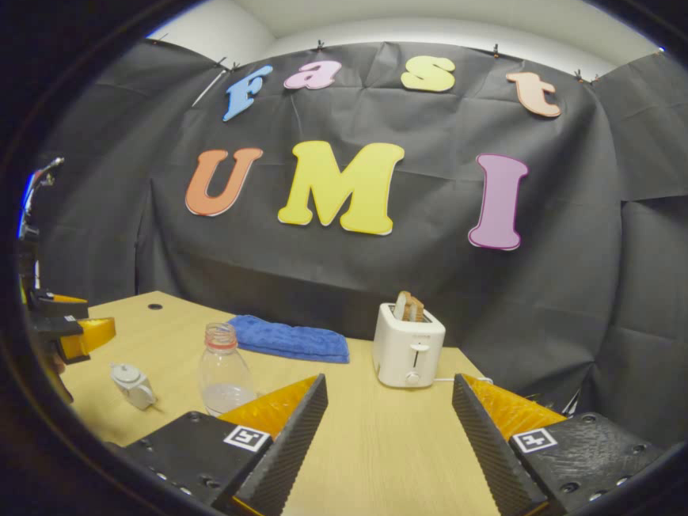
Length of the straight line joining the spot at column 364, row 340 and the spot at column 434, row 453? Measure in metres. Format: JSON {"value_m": 0.494}
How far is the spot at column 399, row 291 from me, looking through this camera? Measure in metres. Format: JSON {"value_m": 0.682}
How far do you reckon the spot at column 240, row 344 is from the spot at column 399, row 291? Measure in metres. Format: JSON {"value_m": 0.460}
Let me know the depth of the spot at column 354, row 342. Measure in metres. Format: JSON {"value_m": 0.722}
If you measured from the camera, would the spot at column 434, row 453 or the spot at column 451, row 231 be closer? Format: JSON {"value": "spot at column 434, row 453"}
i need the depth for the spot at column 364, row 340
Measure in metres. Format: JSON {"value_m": 0.739}
